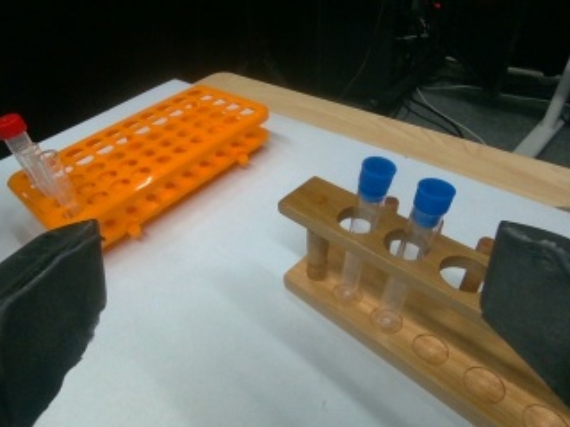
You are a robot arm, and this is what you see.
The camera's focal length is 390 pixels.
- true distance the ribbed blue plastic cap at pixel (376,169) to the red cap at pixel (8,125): 26cm
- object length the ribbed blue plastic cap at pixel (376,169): 2cm
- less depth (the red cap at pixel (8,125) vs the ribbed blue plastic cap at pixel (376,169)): the ribbed blue plastic cap
